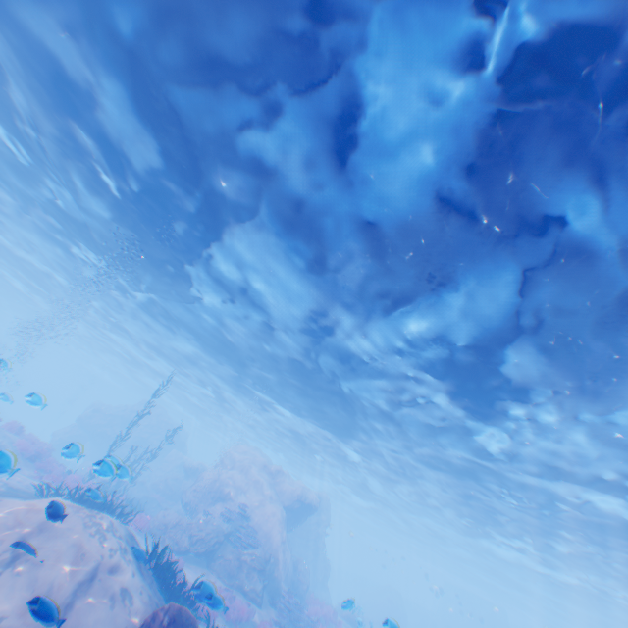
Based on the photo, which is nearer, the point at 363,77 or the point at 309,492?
the point at 363,77

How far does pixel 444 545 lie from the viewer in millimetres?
40719

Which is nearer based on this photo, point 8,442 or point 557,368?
point 557,368

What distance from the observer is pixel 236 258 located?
13.5 metres

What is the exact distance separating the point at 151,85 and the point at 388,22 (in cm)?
692

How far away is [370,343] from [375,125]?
8835 mm

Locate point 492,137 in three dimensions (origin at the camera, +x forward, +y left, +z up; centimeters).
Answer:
(644, -365, 361)

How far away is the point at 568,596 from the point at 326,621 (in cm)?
2968

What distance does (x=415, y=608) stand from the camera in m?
49.1

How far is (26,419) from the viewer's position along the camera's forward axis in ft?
190

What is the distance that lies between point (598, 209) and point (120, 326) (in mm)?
34250

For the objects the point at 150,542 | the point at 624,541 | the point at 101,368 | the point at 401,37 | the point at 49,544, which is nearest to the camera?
the point at 401,37

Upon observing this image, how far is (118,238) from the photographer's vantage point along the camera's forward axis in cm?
1692

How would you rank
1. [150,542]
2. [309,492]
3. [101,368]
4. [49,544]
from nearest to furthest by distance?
[49,544], [150,542], [309,492], [101,368]

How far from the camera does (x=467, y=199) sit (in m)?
7.55

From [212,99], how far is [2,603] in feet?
39.3

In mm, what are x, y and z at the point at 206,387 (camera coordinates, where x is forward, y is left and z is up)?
(33281, 11388, -7748)

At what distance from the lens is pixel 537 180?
6.64m

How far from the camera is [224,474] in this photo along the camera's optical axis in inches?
969

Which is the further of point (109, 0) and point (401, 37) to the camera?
point (109, 0)

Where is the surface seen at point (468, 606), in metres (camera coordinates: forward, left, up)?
(49.09, -24.16, -45.80)

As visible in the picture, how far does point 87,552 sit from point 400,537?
190 feet

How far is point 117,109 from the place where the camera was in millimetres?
10219
